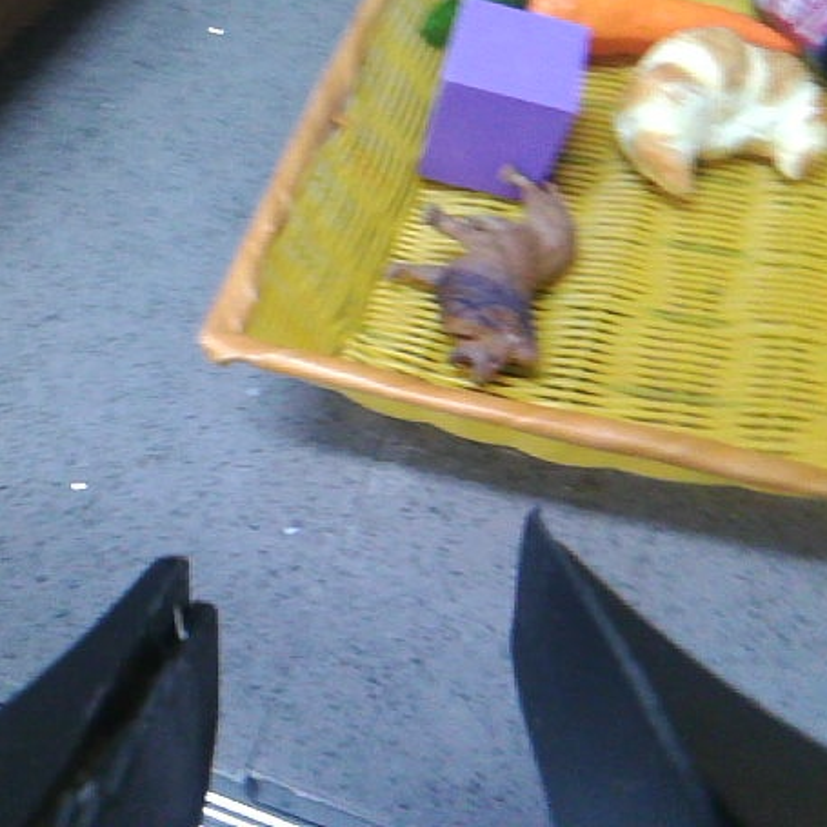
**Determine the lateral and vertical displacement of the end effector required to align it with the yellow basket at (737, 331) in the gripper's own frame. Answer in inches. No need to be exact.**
right 6 inches, down 2 inches

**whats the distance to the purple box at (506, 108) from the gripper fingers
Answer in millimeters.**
315 millimeters

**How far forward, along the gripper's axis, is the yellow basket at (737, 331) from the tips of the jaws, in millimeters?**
268 millimeters

